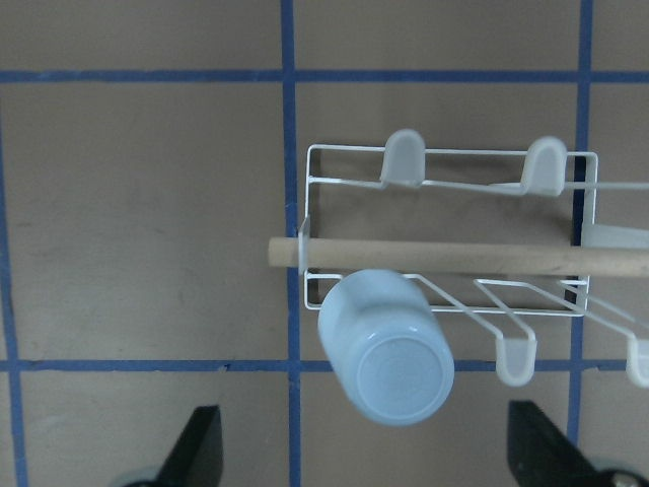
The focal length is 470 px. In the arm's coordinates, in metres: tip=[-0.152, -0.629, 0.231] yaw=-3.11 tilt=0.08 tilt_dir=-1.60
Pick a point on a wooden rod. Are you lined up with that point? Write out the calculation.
Wooden rod: pixel (437, 257)
Where the gripper would land: (350, 357)
Error right in the picture ≈ 0.040 m
Error up in the picture ≈ 0.049 m
Picture right, in the arm's axes = (cos(yaw), sin(yaw)) = (cos(-3.11), sin(-3.11)) = (-1.000, -0.032)
Picture up, in the arm's axes = (-sin(yaw), cos(yaw)) = (0.032, -1.000)
Move = error right × picture right + error up × picture up = 0.040 × (-1.000, -0.032) + 0.049 × (0.032, -1.000) = (-0.038, -0.050) m
Goal = tip + move = (-0.152, -0.629) + (-0.038, -0.050) = (-0.190, -0.679) m
Distance to move = √((-0.038)² + (-0.050)²) = 0.063 m
Lined up (within 0.02 m)? 0.063 ≥ 0.02, so no
